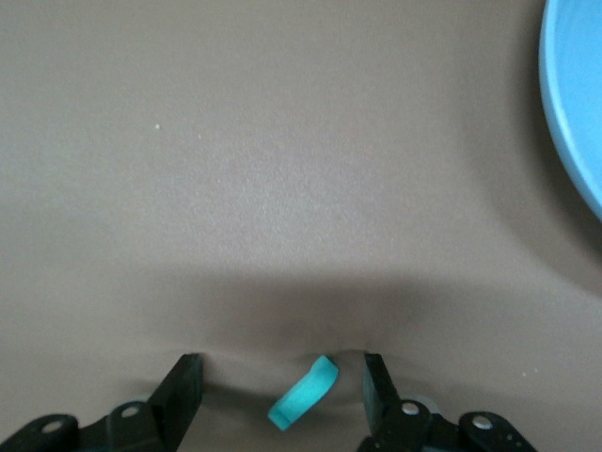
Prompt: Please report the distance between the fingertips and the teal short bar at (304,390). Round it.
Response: approximately 1 in

